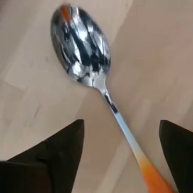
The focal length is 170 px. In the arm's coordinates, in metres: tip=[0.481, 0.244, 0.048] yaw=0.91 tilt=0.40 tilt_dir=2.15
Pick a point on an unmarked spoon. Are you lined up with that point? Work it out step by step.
Unmarked spoon: pixel (83, 51)
Where the gripper would land: (106, 121)
Offset right in the picture: about -0.020 m
Offset up in the picture: about 0.054 m
Picture right, in the arm's axes = (cos(yaw), sin(yaw)) = (cos(0.91), sin(0.91)) = (0.614, 0.790)
Picture up, in the arm's axes = (-sin(yaw), cos(yaw)) = (-0.790, 0.614)
Move = offset right * picture right + offset up * picture up = -0.020 * (0.614, 0.790) + 0.054 * (-0.790, 0.614) = (-0.055, 0.017) m
Target = tip + move = (0.481, 0.244) + (-0.055, 0.017) = (0.426, 0.261) m
Length of the move = sqrt((-0.055)^2 + 0.017^2) = 0.058 m
Lined up (within 0.02 m)? 0.058 >= 0.02, so no
